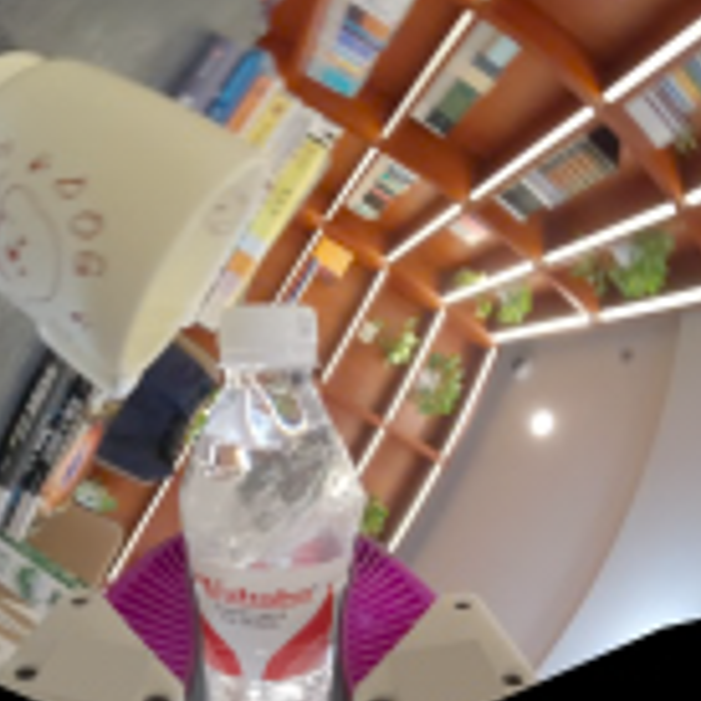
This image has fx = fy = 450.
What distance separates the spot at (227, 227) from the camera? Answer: Its depth is about 17.2 cm.
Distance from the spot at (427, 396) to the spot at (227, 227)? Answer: Around 241.3 cm.
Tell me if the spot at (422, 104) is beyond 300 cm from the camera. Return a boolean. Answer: False
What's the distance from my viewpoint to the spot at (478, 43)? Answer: Approximately 111.0 cm.
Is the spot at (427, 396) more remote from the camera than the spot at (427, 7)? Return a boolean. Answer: True
